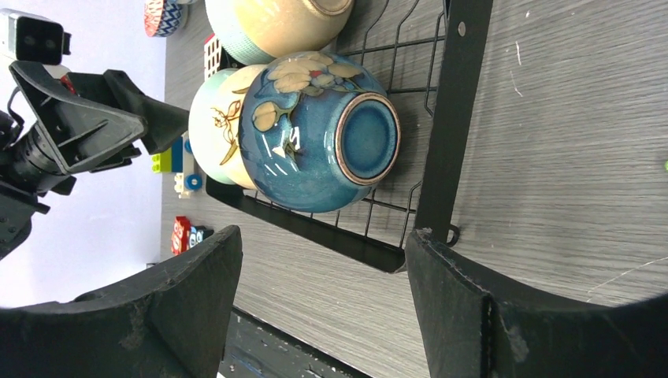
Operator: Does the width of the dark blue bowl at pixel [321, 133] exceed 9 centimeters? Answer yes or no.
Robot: Yes
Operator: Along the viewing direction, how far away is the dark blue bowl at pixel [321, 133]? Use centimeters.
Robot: About 20.5 centimeters
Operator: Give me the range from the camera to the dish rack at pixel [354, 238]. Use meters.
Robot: About 0.317 meters
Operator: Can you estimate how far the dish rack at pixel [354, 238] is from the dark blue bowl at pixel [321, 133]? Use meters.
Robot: About 0.139 meters
